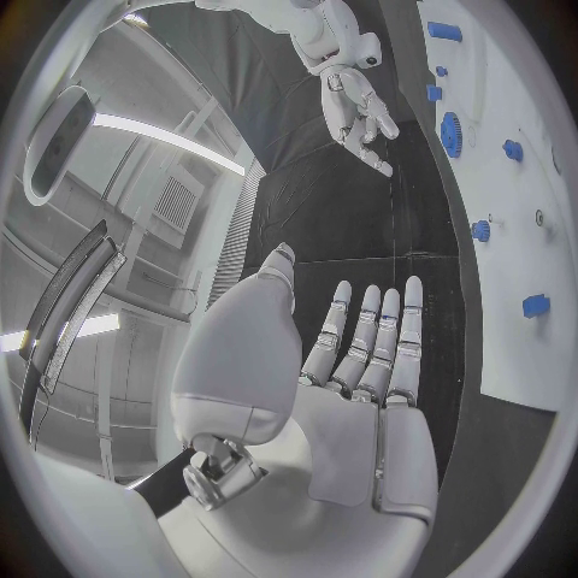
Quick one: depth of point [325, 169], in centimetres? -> Close to 91.7 cm.
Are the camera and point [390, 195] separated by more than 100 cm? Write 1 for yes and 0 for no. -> 0
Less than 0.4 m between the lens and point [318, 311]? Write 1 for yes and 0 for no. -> 0
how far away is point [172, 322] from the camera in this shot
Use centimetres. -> It's roughly 169.4 cm from the lens.
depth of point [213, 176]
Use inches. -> Depth: 82.1 in.
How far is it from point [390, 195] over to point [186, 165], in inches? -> Just about 95.7 in.
